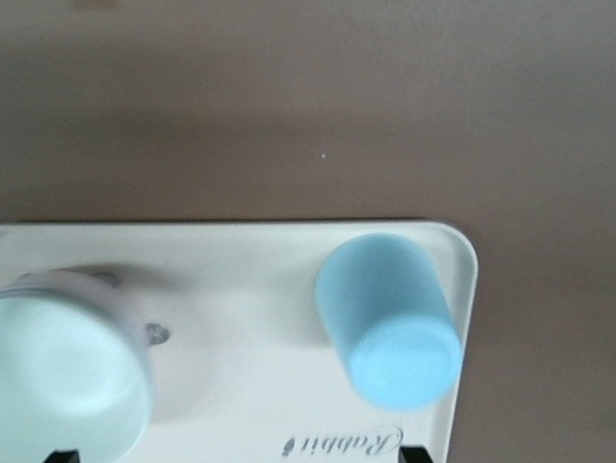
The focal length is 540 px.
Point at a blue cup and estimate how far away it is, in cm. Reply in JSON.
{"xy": [384, 311], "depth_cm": 25.3}
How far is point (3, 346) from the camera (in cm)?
31.7
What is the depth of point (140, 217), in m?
0.310
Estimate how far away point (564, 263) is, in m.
0.332
